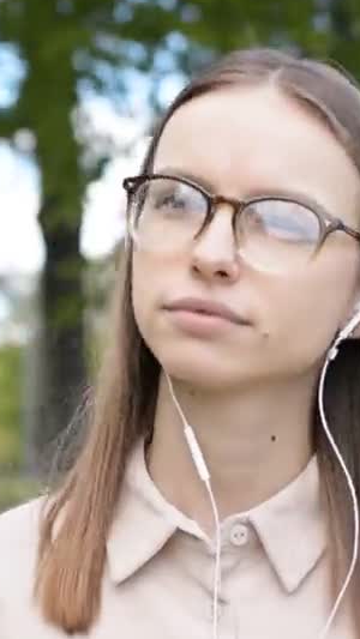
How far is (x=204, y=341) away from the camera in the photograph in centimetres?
247

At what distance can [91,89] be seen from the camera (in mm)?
12752

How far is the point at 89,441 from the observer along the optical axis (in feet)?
8.93

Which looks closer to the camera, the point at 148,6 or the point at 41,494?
the point at 41,494

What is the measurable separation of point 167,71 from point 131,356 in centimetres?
1036

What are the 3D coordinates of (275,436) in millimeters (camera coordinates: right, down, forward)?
(127, 157, 2624)

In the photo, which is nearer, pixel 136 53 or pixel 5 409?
pixel 136 53

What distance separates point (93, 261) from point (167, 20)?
195 cm

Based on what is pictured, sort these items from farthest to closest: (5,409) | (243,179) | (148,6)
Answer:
1. (5,409)
2. (148,6)
3. (243,179)

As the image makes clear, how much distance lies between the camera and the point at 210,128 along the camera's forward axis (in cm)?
252

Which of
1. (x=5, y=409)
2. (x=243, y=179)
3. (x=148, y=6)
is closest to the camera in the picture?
(x=243, y=179)

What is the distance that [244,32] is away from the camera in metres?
12.1

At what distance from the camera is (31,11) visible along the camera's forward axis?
12.4 meters

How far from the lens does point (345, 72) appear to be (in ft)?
9.30

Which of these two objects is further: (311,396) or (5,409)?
(5,409)

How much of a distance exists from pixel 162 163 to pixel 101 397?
376 mm

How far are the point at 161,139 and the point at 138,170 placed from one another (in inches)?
2.7

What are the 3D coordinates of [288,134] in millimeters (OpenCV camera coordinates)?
(140, -238, 2522)

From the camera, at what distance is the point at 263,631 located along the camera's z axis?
8.38ft

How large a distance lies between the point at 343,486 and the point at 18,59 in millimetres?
10394

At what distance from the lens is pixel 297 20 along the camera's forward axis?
499 inches

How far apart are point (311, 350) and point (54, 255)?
12.2m

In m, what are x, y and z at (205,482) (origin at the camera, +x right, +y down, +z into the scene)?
(0.03, 0.21, 2.58)
